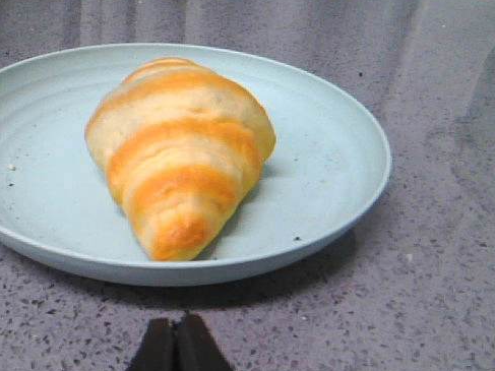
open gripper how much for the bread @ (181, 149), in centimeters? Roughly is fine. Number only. 7
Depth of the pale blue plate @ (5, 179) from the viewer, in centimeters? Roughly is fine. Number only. 23
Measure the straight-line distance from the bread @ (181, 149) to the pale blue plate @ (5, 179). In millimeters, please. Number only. 92
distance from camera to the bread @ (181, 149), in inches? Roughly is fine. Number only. 8
